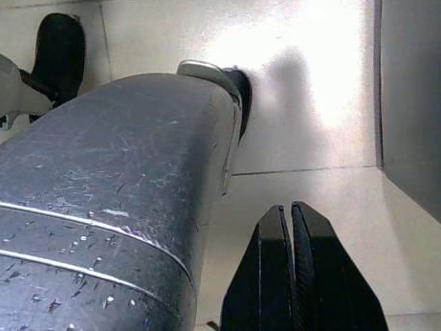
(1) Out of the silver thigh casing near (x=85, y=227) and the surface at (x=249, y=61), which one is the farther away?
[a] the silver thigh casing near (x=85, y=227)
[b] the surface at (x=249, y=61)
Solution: [b] the surface at (x=249, y=61)
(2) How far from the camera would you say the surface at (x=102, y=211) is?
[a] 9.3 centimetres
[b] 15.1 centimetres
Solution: [a] 9.3 centimetres
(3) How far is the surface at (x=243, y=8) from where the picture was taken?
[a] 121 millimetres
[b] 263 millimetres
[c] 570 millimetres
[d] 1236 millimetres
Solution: [c] 570 millimetres
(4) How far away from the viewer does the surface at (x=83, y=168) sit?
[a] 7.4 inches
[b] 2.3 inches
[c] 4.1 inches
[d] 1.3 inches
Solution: [c] 4.1 inches
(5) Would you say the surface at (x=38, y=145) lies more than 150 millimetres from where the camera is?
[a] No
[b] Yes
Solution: [a] No
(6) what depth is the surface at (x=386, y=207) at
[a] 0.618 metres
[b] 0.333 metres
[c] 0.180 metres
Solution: [a] 0.618 metres
